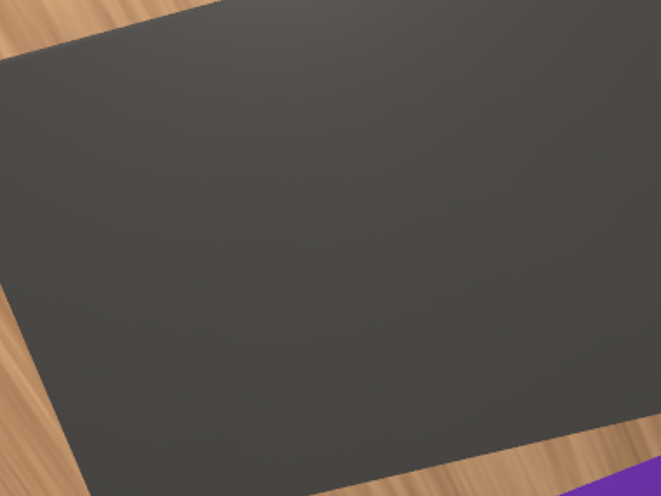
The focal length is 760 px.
Camera-to-spot at pixel column 399, row 319 range, in cm?
18.9 cm.
Range to the spot at pixel column 359, row 366, in cm?
19.4 cm.
depth from camera for the box at column 380, row 209
Answer in cm.
17.9 cm.
What's the range from the camera to the spot at pixel column 533, row 122, in cm?
17.2 cm.
Who's farther from the camera here, the spot at pixel column 536, row 449 or the spot at pixel column 258, row 173?
The spot at pixel column 536, row 449.
Quick one: depth of the spot at pixel column 501, row 20, in cm?
16.4 cm.
what is distance of the spot at pixel column 54, row 260 to the camera
Answer in cm.
18.3 cm.
Not the pixel distance, the real one: how far is the box at column 380, row 209 from the spot at pixel column 54, row 260, in cm?
7.9 cm.
